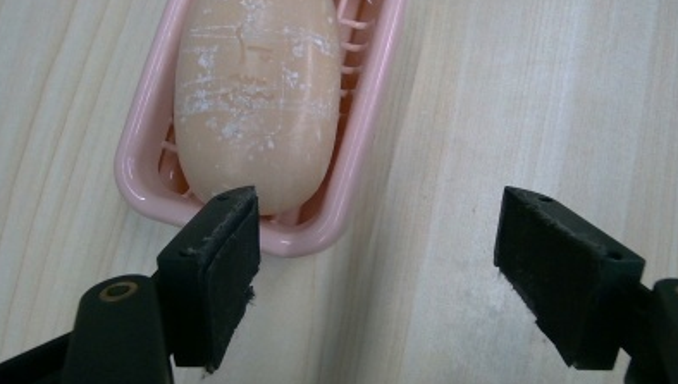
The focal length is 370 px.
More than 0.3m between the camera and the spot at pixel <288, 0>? no
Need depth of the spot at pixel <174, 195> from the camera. about 0.137m
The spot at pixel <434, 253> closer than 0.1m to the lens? no
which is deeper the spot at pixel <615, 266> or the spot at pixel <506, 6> the spot at pixel <506, 6>
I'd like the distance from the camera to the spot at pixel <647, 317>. about 0.063m
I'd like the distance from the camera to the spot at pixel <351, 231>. about 0.160m
